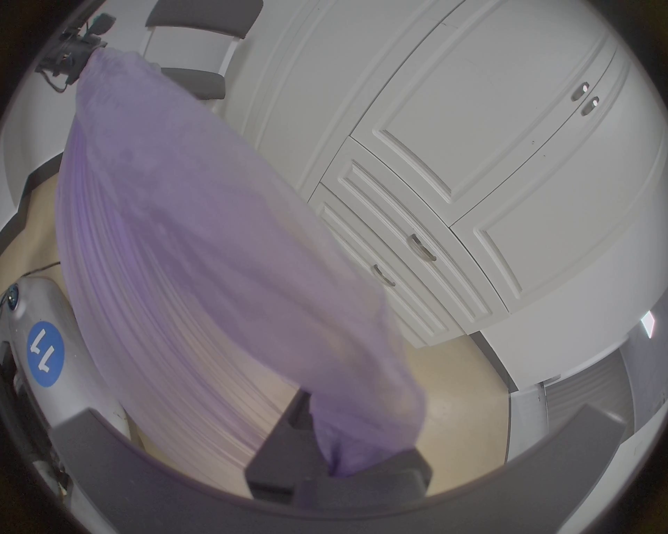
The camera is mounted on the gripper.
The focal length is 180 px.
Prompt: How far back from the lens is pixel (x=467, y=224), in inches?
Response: 17.0 in, roughly.

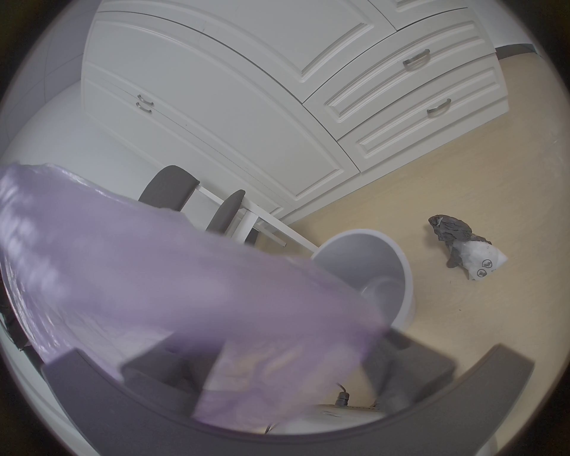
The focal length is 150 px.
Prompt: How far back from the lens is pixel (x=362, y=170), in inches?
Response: 23.2 in, roughly.

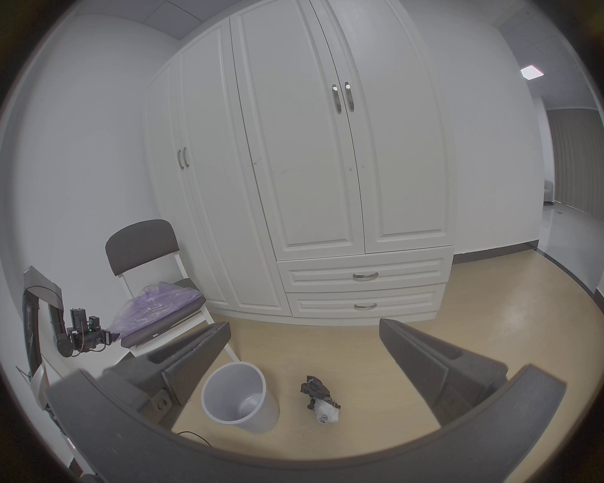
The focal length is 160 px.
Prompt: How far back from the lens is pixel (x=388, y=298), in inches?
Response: 27.3 in, roughly.

